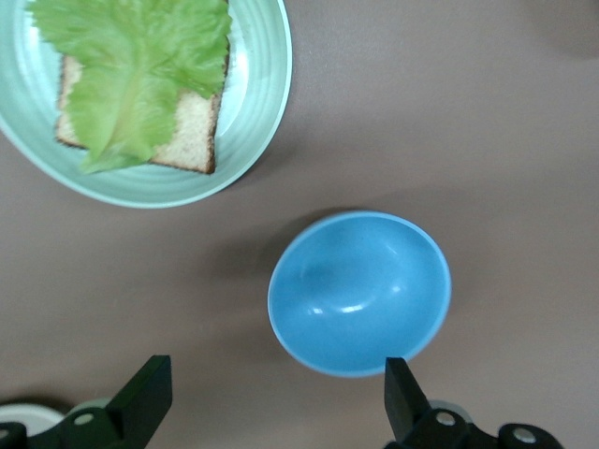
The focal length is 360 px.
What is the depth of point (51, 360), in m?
0.319
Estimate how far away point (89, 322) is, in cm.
31.0
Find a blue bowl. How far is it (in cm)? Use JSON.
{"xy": [360, 287], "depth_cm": 30.5}
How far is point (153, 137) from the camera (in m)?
0.246
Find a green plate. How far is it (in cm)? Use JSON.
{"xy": [258, 79], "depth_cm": 25.1}
